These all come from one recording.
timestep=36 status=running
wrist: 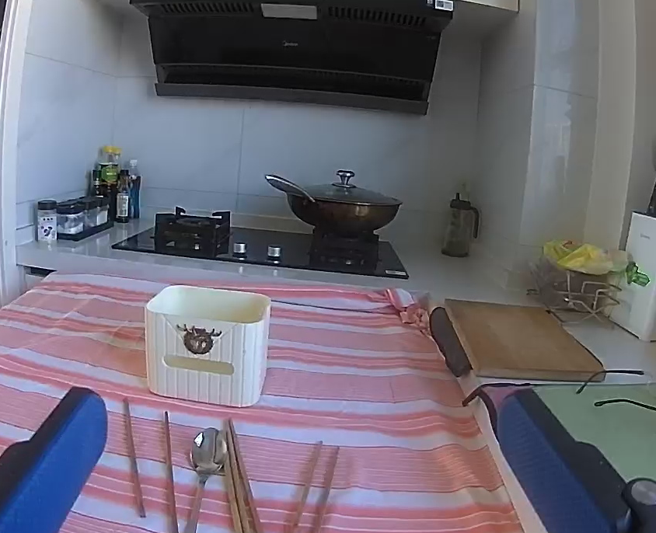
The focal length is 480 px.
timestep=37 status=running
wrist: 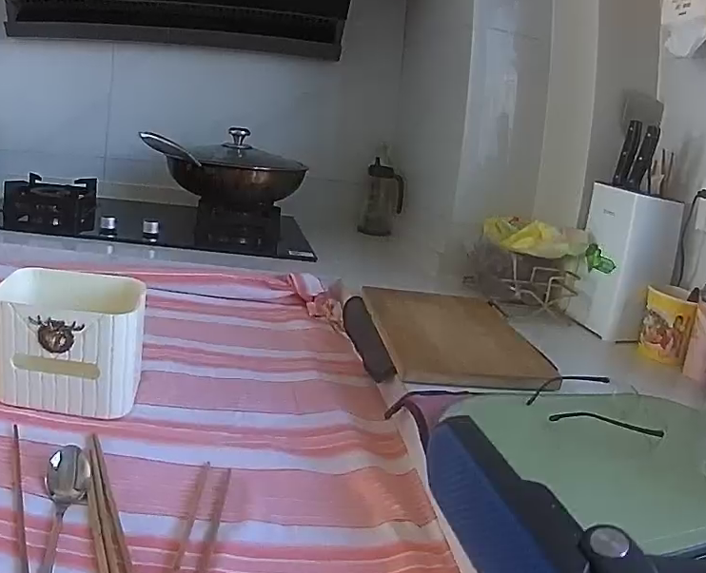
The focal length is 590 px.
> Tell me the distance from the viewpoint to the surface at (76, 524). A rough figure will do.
413 millimeters.
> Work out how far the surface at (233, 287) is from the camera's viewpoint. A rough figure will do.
988 millimeters.
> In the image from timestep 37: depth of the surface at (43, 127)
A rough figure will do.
1377 millimeters.
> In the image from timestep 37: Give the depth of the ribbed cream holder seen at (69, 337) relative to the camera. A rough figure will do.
536 millimeters.
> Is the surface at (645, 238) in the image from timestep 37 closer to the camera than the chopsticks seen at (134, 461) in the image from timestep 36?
No.
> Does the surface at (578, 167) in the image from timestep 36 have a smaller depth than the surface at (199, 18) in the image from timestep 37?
Yes.
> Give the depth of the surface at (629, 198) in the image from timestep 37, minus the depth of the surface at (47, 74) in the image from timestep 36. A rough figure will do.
-161 millimeters.
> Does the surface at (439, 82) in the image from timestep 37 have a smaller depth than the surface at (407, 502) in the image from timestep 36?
No.
